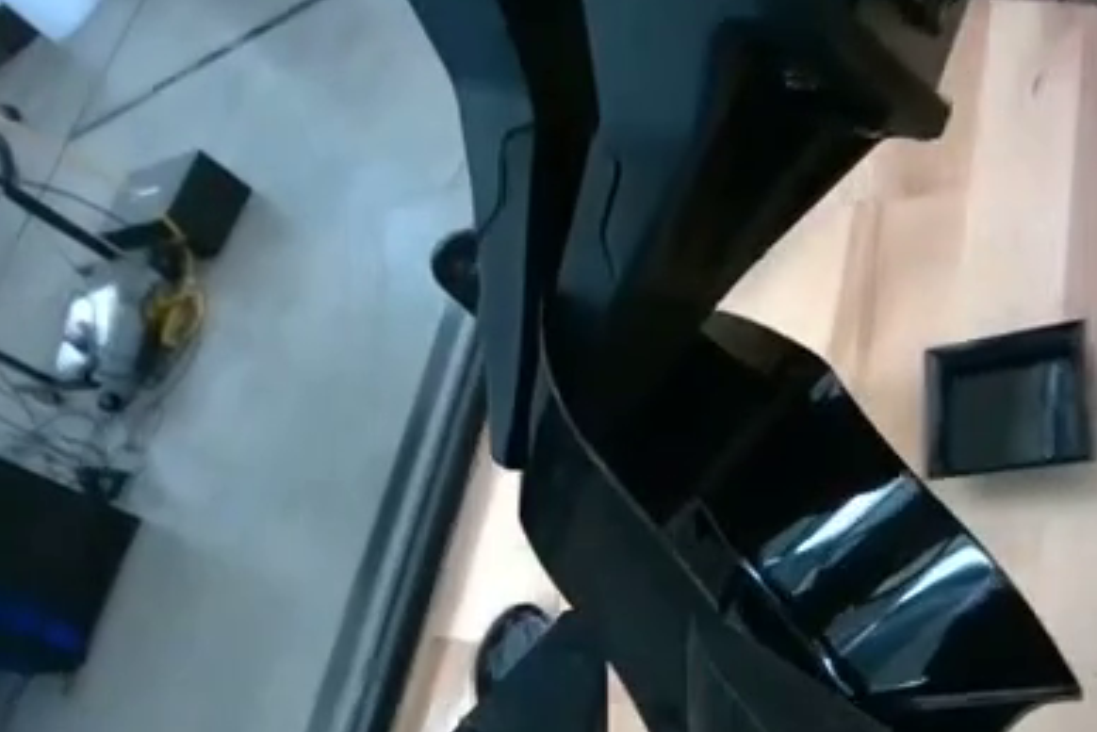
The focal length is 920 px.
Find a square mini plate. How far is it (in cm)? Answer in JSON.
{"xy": [1007, 419], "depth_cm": 36.3}
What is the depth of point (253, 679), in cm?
204.6
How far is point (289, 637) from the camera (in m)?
2.029
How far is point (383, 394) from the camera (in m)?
2.207
